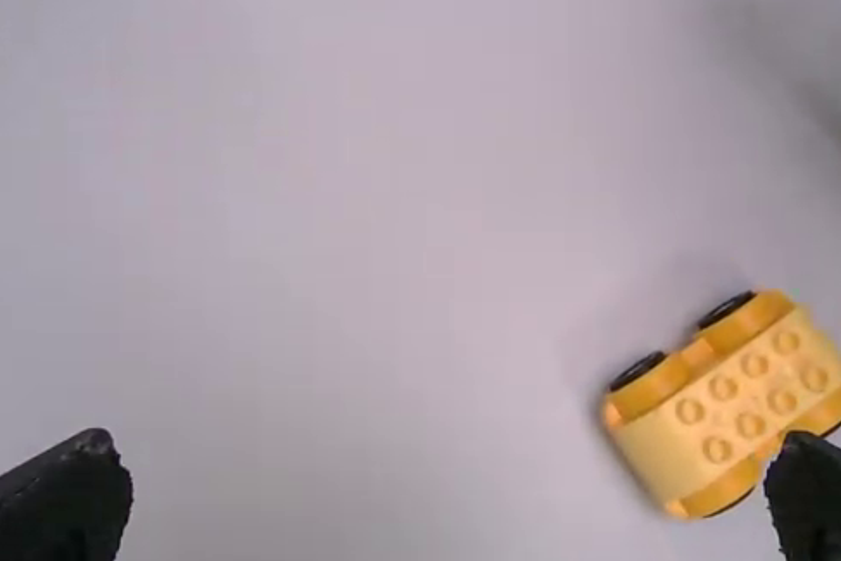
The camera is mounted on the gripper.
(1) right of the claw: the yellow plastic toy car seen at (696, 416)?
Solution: yes
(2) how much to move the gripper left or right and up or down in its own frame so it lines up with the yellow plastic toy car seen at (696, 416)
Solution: right 9.3 cm / down 9.9 cm
